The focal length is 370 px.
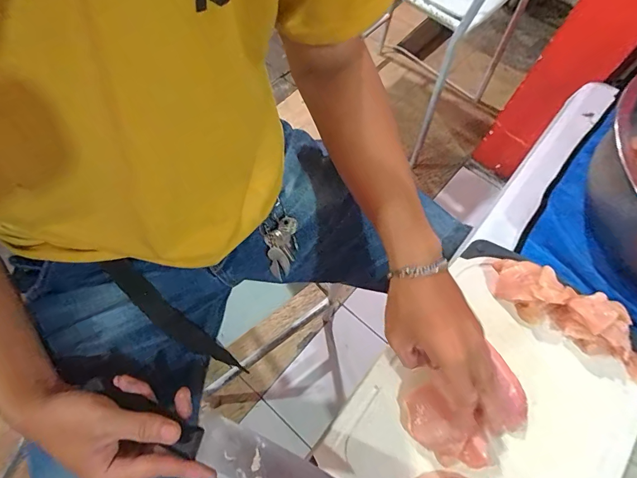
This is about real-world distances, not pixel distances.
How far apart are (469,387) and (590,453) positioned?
0.571 ft

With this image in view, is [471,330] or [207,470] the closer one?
[207,470]

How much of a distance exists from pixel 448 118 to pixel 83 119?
4.121 ft

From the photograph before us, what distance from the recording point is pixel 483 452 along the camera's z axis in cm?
36.7

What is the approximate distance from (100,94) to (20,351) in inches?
9.88

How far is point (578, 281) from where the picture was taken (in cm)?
48.0

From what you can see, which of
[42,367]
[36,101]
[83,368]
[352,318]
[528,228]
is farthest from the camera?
[352,318]

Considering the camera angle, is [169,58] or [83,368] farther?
[83,368]

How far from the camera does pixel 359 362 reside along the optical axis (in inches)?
37.49

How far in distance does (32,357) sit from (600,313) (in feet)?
1.833

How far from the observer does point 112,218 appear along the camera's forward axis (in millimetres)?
301

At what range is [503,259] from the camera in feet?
1.542

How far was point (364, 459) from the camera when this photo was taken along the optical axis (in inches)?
14.69

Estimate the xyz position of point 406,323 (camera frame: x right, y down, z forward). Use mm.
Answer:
(81, 79, 361)

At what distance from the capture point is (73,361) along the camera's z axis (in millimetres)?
354

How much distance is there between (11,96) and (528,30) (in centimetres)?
226.7

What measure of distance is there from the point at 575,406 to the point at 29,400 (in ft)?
1.705

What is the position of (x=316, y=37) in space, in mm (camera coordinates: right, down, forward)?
(-3, -162, 302)

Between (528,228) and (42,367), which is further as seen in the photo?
(528,228)

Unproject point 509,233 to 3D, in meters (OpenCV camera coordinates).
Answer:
(0.242, -0.007, 0.508)

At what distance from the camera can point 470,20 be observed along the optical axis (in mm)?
823

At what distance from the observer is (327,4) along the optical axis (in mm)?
277

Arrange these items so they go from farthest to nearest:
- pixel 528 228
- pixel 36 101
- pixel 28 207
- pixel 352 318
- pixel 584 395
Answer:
pixel 352 318, pixel 528 228, pixel 584 395, pixel 28 207, pixel 36 101
